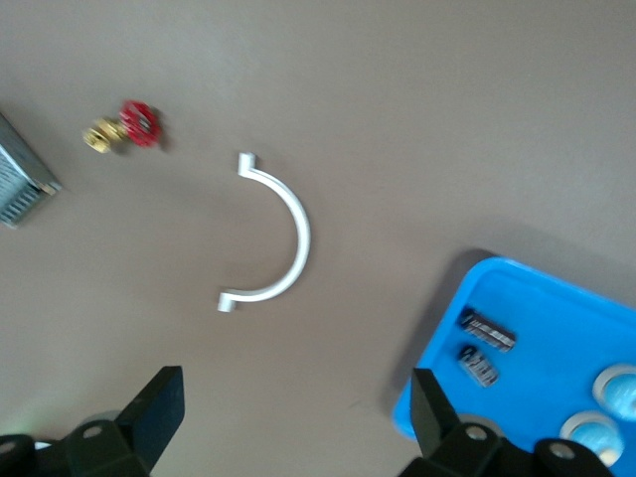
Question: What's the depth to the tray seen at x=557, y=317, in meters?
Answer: ~0.470 m

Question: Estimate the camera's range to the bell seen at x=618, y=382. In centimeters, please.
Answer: ~46.4 cm

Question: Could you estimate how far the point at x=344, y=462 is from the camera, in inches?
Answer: ~21.9 in

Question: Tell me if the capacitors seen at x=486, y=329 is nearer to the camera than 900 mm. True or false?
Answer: true

